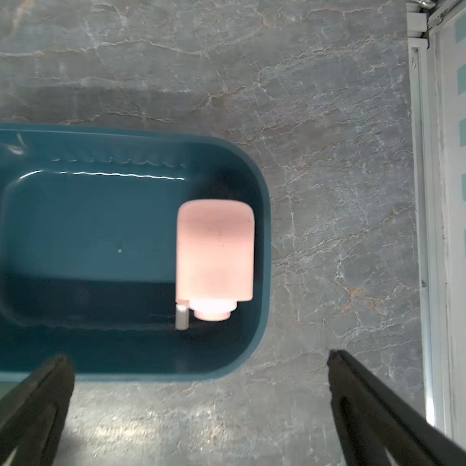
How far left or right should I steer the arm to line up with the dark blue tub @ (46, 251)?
left: 14.3 cm
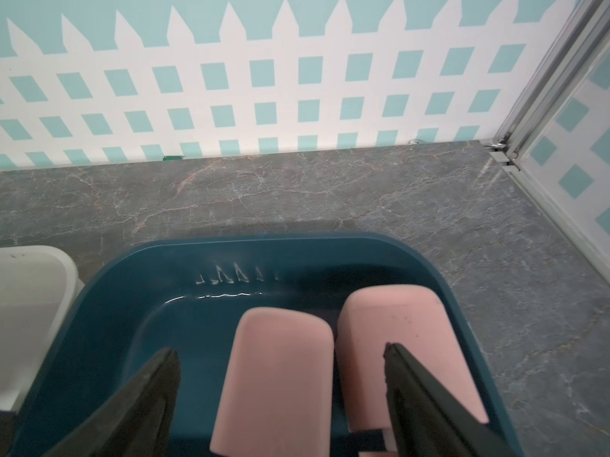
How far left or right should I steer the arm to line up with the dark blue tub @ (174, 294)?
left: 9.7 cm
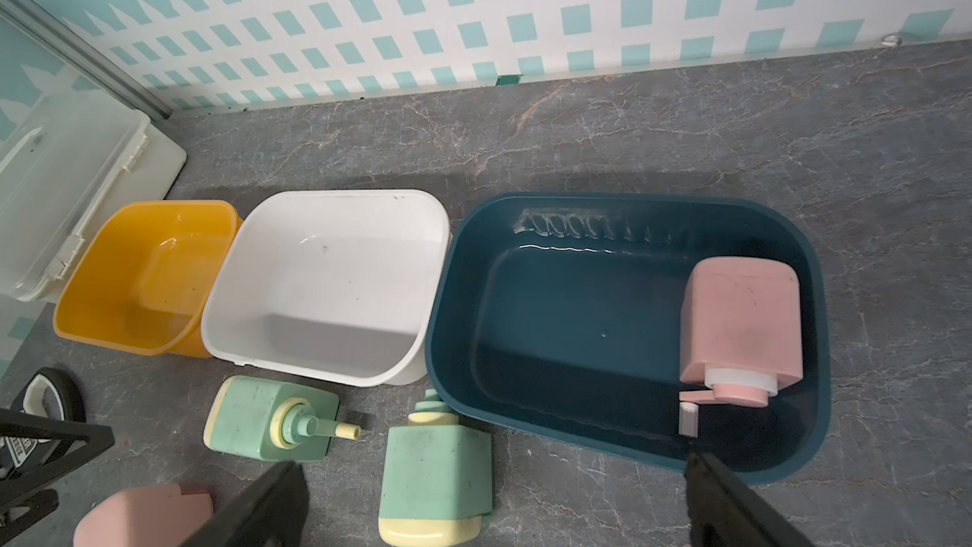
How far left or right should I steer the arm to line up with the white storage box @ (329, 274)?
left: 18.3 cm
